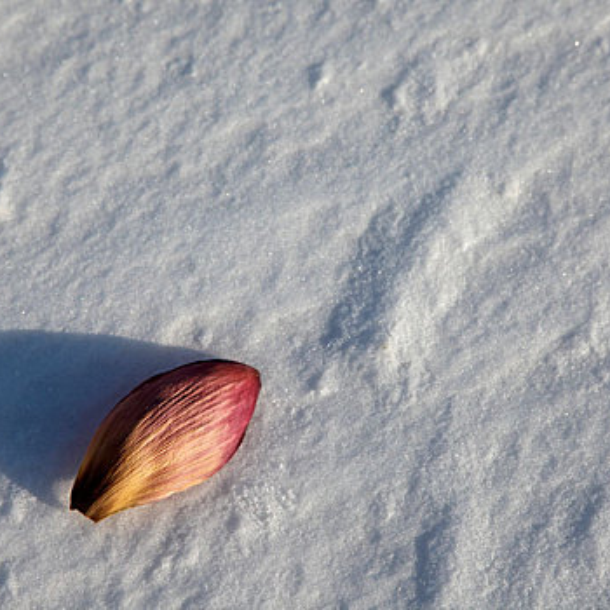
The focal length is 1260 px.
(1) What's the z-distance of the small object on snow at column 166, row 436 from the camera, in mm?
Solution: 307 millimetres
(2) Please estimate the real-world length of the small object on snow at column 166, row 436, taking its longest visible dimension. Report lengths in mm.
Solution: 56 millimetres
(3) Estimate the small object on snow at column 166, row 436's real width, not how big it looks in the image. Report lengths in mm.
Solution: 28 millimetres
